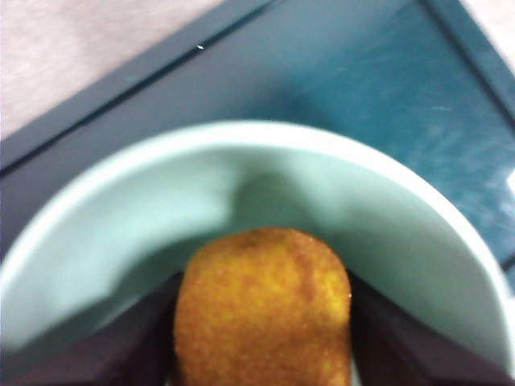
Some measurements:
**Where's the teal-green bowl seen at 96,201 relative to the claw, left or right? Reply in plain English.**
Should be left.

**the orange-brown fruit seen at 261,297 less than 8.4 centimeters from the end effector fingertips**
Yes

**Going by the picture from the wrist, should the gripper shift up or shift down to point at the teal-green bowl seen at 96,201? Reply in plain English.**
Camera frame says up.

